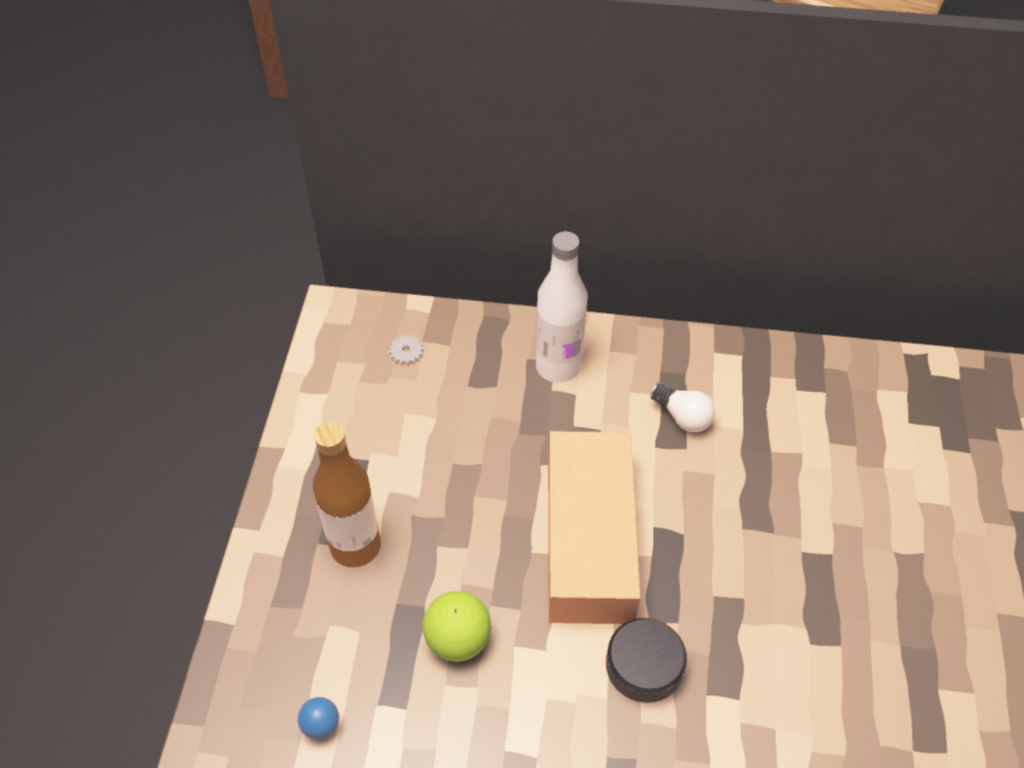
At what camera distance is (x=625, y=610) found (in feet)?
3.91

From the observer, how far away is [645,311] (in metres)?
1.61

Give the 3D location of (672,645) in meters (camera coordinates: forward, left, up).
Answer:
(1.170, -0.171, -0.279)

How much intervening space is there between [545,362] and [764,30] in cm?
47.2

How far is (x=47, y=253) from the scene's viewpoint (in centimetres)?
247.8

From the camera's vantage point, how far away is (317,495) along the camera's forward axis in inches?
45.51

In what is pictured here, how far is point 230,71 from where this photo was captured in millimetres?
2867

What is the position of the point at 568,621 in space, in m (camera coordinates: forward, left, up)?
(1.217, -0.063, -0.264)

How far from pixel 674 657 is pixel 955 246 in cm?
67.7

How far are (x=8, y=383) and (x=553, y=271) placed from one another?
146.7 cm

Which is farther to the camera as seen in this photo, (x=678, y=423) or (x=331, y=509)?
(x=678, y=423)

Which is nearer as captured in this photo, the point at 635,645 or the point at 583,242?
the point at 635,645

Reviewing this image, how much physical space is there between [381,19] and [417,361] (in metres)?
0.43

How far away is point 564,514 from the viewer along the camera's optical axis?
1.23 meters

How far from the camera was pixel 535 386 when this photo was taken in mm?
1418

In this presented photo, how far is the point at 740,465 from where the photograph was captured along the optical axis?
1.35m

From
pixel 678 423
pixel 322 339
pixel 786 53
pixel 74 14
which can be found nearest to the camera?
pixel 786 53

